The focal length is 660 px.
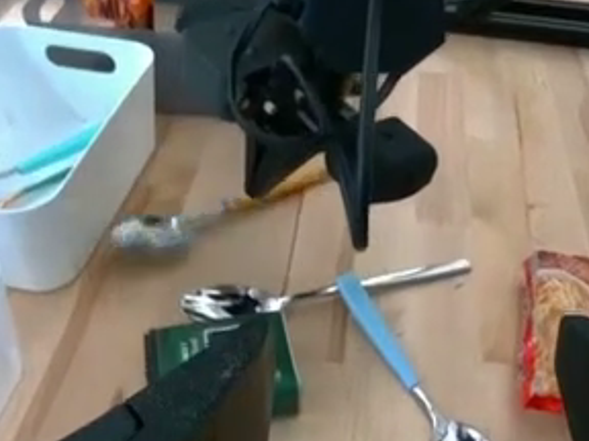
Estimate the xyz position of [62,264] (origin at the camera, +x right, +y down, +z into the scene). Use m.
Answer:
(-0.149, 0.029, 0.442)

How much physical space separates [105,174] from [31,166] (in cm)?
6.9

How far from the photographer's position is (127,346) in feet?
1.382

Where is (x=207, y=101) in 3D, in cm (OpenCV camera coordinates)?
(-7.4, -10.3, 58.3)

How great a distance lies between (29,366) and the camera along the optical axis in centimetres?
41.0

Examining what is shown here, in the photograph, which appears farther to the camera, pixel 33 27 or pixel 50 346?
pixel 33 27

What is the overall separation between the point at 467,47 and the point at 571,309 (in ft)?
1.256

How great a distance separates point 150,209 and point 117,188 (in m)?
0.029

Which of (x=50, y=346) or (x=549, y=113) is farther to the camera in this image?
(x=549, y=113)

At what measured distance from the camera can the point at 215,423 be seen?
7.6 cm

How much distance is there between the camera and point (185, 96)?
0.582 meters

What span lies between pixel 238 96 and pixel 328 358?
0.174 m

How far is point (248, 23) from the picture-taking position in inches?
13.69

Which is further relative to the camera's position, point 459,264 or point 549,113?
point 549,113

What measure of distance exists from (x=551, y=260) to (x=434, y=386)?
4.71 inches

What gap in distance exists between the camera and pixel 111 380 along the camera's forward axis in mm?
403

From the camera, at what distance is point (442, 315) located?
1.440 feet

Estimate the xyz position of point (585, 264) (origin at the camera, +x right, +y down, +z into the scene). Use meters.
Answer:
(0.195, 0.030, 0.427)

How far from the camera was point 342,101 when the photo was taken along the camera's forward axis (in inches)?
14.11

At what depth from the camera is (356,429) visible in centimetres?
38.0

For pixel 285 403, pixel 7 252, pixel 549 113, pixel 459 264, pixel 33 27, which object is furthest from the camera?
pixel 549 113

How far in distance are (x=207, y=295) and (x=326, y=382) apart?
95 mm

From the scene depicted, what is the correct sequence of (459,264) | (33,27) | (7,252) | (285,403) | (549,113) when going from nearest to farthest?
1. (285,403)
2. (7,252)
3. (459,264)
4. (33,27)
5. (549,113)
